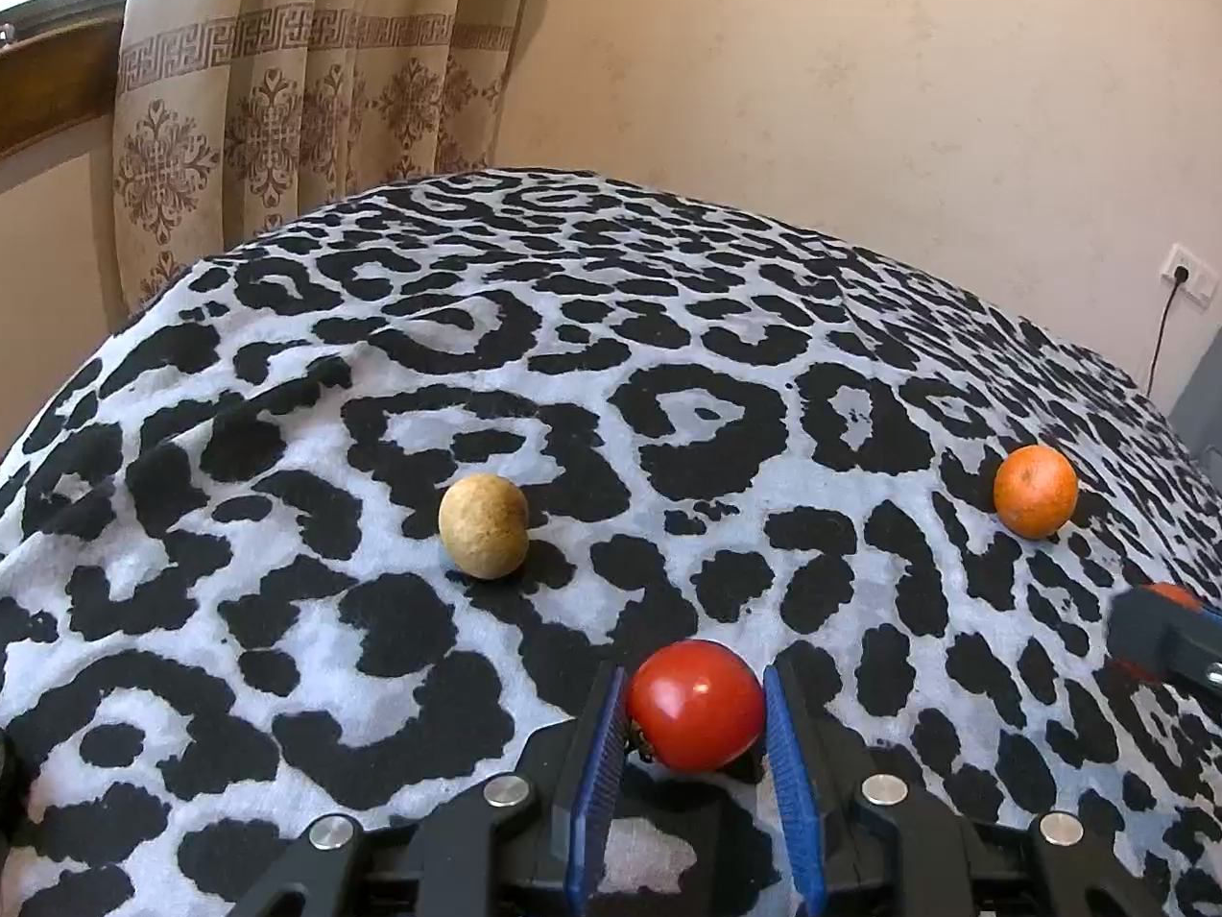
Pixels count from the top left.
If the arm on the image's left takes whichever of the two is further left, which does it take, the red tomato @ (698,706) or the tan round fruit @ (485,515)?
the tan round fruit
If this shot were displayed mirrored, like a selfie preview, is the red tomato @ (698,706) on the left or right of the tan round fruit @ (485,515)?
left
